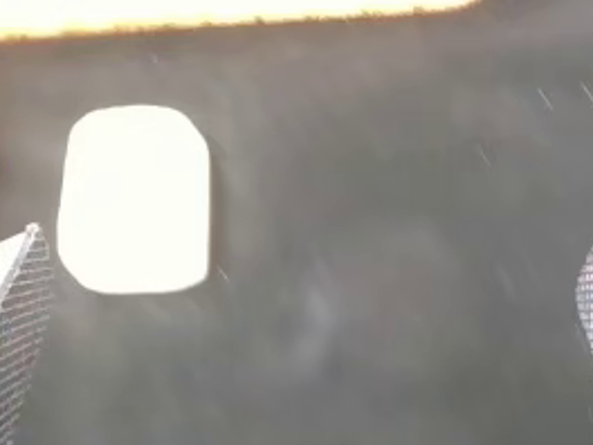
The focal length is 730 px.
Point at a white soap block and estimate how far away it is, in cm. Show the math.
Position in the image: (133, 230)
Edge pixels: (61, 200), (210, 200)
Size in the image = 210 − 61 = 149 px
True size ≈ 7.3 cm
Distance from the camera = focal length × true size ÷ size in the image = 730 × 7.3 ÷ 149 = 35.8 cm
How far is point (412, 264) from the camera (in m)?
0.315
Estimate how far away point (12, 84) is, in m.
0.402
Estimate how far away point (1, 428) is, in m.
0.108
